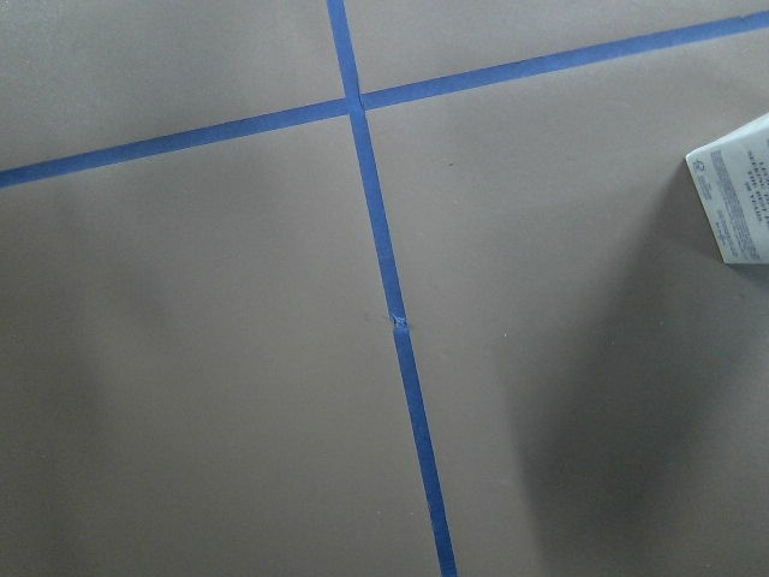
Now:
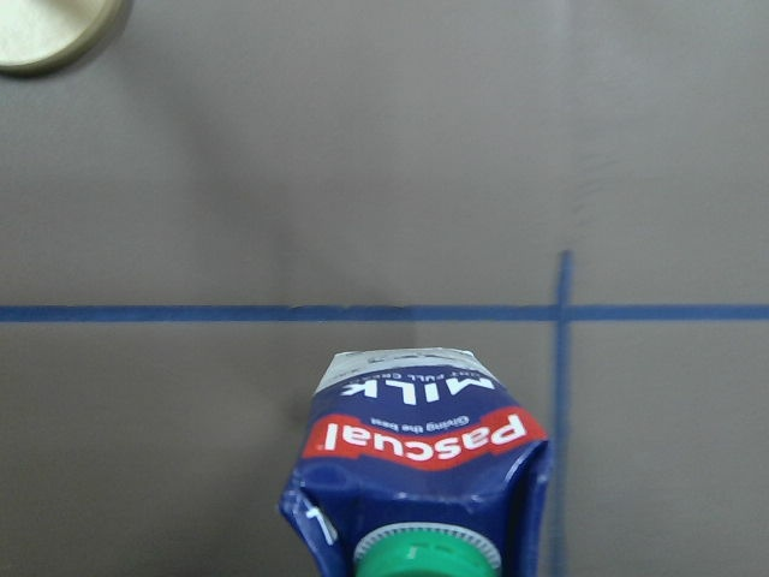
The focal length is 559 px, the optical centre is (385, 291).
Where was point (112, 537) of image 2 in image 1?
[600, 288]
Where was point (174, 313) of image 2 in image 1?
[625, 45]
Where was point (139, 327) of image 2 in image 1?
[592, 68]
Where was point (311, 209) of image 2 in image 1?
out of view
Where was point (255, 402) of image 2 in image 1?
[723, 121]
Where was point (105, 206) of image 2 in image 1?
out of view
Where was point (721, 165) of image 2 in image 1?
out of view
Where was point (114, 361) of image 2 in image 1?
[572, 108]
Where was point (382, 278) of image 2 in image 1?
out of view
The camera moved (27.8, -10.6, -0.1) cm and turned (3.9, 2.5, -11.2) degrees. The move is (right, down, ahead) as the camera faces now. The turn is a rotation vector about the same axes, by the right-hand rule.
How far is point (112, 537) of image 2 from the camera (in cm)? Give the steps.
Same point in image 1: (600, 288)
Lens distortion: small
With the camera's turn undone = (600, 288) rotated by (-3.9, -2.5, 11.2) degrees = (566, 365)
Shift in x = 566 − 112 = 454 px
Pixels from centre = 566 − 385 = 181 px
Depth = (focal length × move right − pixels from centre × move ahead) / shift = (559 × 27.8 − 181 × (-0.1)) / 454 = (15540.2 − (-18.1)) / 454 = 15558.3 / 454 = 34.3 cm
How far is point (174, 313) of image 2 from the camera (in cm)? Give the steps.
Same point in image 1: (625, 45)
Lens distortion: small
With the camera's turn undone = (625, 45) rotated by (-3.9, -2.5, 11.2) degrees = (629, 139)
Shift in x = 629 − 174 = 455 px
Pixels from centre = 629 − 385 = 244 px
Depth = (focal length × move right − pixels from centre × move ahead) / shift = (559 × 27.8 − 244 × (-0.1)) / 455 = (15540.2 − (-24.4)) / 455 = 15564.6 / 455 = 34.2 cm
